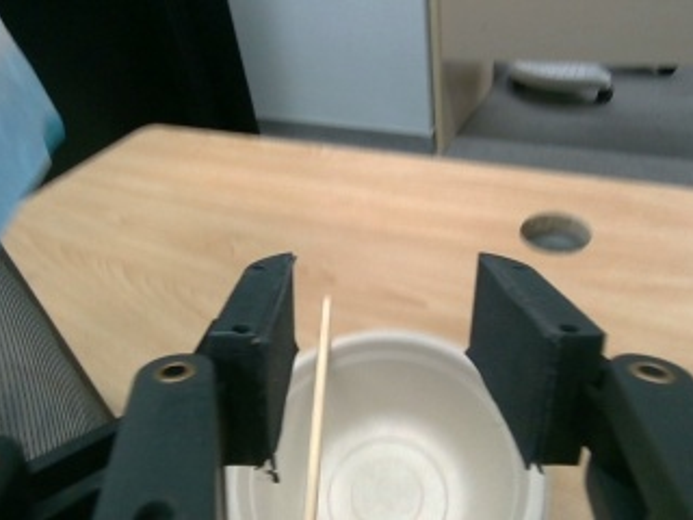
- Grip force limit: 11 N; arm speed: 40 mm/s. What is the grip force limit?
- 11 N
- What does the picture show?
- A black two-jawed gripper is over a white bowl and a thin, light-coloured stick on a wood-grain table.
- Which has more distance from the camera: the point at (193,48) or the point at (245,354)?
- The point at (193,48)
- Is the point at (676,61) farther from the camera than the point at (466,150), or is it the other way around?
- The point at (466,150)
- Could you check if the bowl at (408,456) is closer to the camera than 20 centimetres? Answer yes or no.
- No
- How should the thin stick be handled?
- Grip it gently to avoid snapping
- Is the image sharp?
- No, it is rather soft, and the background is blurry.
